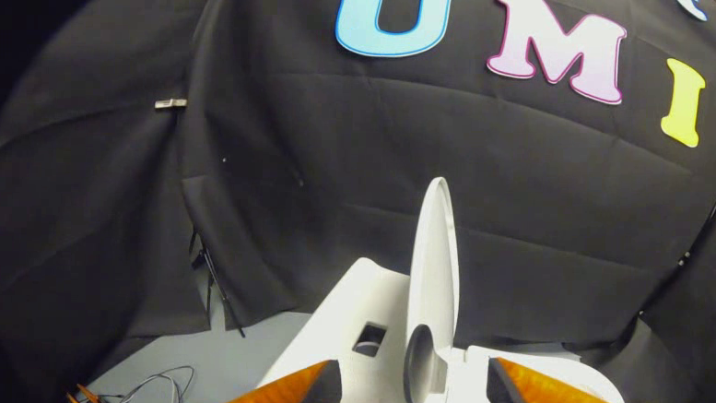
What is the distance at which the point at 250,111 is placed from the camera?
35.05 inches

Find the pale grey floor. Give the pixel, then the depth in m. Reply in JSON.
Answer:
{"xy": [227, 358], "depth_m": 0.846}

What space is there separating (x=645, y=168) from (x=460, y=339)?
962 millimetres

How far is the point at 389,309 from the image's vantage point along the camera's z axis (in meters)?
0.466

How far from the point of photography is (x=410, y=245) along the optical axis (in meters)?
0.883

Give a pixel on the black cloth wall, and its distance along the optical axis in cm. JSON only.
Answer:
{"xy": [558, 201], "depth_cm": 67.7}

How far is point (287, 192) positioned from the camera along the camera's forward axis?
950 mm

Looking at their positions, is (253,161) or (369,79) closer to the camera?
(369,79)

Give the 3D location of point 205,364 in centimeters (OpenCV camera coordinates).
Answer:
(-58.8, 62.0, 79.4)

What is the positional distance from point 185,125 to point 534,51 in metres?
1.035

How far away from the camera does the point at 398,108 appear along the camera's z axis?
0.748 metres

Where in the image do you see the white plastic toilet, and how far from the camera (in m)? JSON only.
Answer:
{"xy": [364, 331], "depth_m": 0.405}

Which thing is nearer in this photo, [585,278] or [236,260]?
[585,278]

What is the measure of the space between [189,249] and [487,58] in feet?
3.598

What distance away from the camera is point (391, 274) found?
22.36 inches

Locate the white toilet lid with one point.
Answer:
[432,265]

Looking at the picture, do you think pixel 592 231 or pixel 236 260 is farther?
pixel 236 260

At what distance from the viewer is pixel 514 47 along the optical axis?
0.582 metres

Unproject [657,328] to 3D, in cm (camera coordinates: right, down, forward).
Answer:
(114.4, 54.4, 58.2)

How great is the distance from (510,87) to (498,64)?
0.079 metres

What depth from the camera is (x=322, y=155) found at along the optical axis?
865 mm
